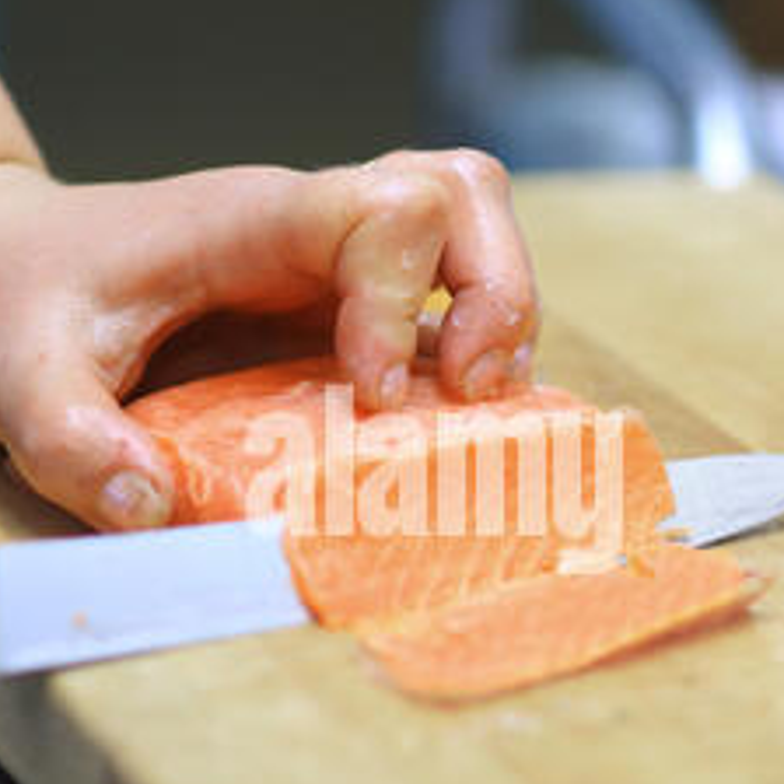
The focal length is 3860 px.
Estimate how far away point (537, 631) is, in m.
0.727
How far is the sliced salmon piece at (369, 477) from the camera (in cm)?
74.7
